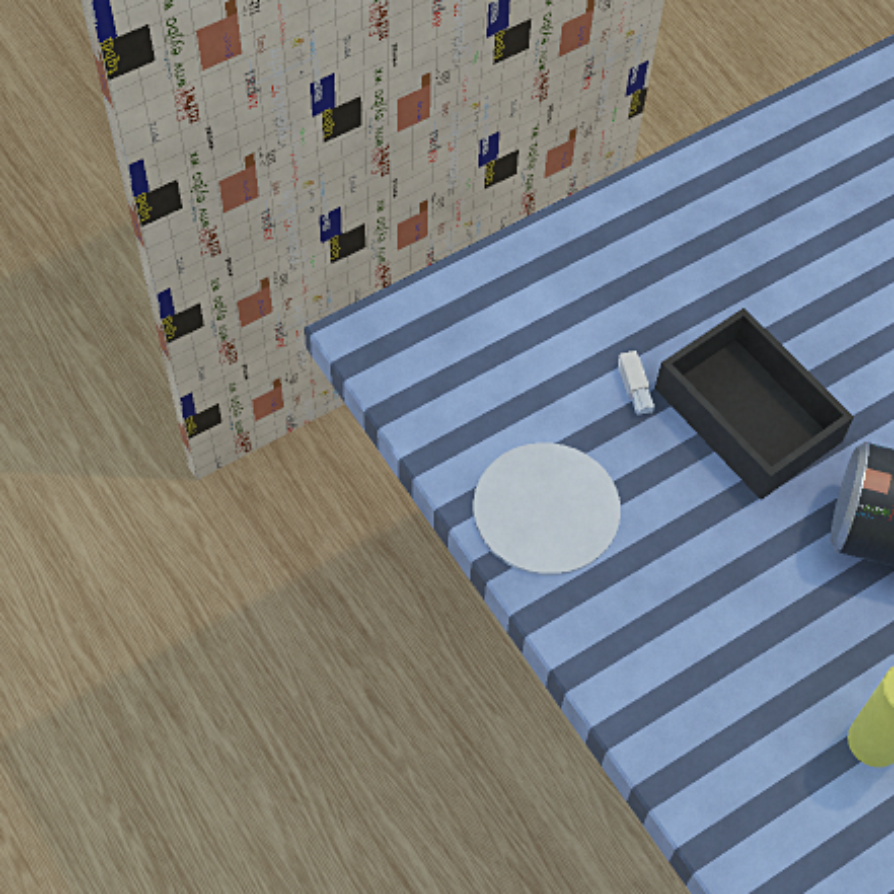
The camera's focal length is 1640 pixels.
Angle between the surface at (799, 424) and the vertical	89°
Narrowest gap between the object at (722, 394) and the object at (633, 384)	0.3 inches
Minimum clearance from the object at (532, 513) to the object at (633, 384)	1.9 inches
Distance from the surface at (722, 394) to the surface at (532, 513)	6.5 inches
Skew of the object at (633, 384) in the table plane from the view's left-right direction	76°
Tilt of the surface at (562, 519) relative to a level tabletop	0°
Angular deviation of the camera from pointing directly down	30°
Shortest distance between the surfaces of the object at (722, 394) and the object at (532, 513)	2.8 inches
